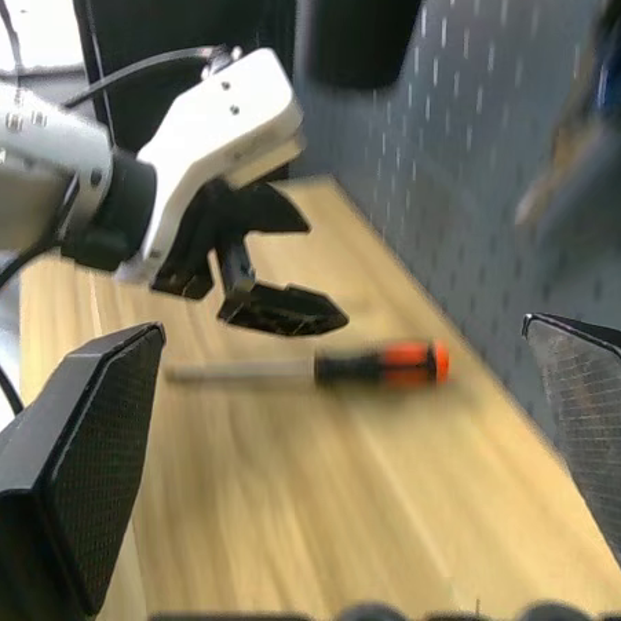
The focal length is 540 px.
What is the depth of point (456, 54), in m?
0.347
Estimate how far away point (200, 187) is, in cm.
25.2
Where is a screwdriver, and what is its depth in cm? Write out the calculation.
Pixel: (402, 362)
Opposite edges: (216, 364), (448, 364)
Size in the image = 448 − 216 = 232 px
True size ≈ 15.5 cm
Distance = focal length × true size ÷ size in the image = 540 × 15.5 ÷ 232 = 36.1 cm
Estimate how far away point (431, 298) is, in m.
0.455
